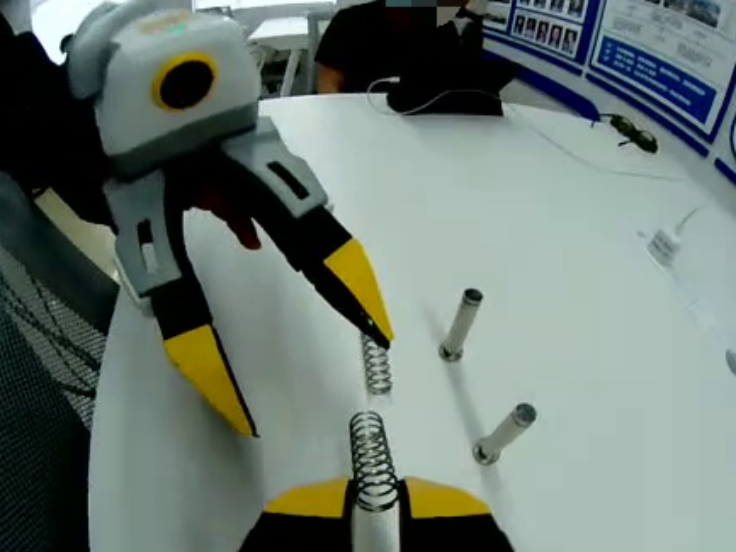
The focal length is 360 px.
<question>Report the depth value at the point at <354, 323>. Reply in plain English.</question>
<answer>From the viewpoint of this photo, the point at <354, 323> is 0.158 m away.</answer>
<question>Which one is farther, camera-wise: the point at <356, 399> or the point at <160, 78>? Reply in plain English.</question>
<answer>In this photo, of the point at <356, 399> and the point at <160, 78>, the more distant one is the point at <356, 399>.</answer>
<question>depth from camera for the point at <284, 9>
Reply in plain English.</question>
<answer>The point at <284, 9> has a depth from the camera of 3.350 m.</answer>
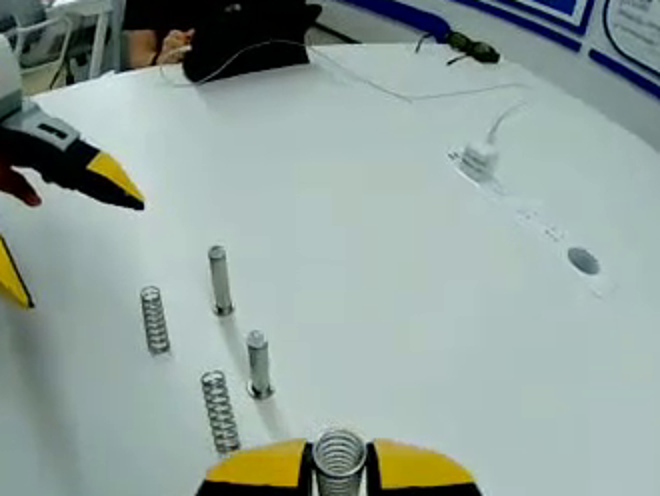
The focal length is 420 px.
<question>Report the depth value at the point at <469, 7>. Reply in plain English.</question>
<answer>From the viewpoint of this photo, the point at <469, 7> is 2.283 m away.</answer>
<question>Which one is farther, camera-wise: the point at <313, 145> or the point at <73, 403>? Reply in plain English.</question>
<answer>In this photo, of the point at <313, 145> and the point at <73, 403>, the more distant one is the point at <313, 145>.</answer>
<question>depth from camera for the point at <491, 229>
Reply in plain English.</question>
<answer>The point at <491, 229> has a depth from the camera of 0.408 m.</answer>
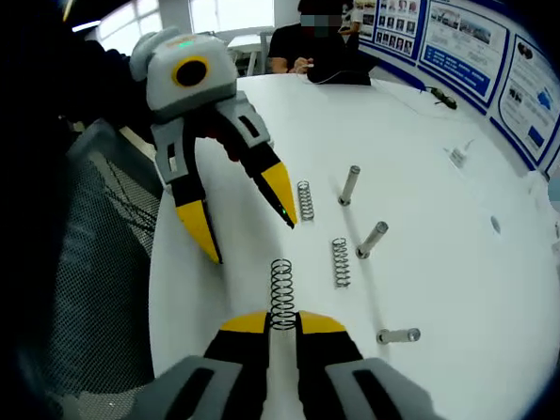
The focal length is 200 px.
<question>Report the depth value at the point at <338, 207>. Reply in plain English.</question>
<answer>From the viewpoint of this photo, the point at <338, 207> is 0.243 m away.</answer>
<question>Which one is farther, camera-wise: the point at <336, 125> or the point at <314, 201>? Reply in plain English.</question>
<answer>In this photo, of the point at <336, 125> and the point at <314, 201>, the more distant one is the point at <336, 125>.</answer>
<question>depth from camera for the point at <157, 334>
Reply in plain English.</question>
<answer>The point at <157, 334> has a depth from the camera of 0.151 m.</answer>
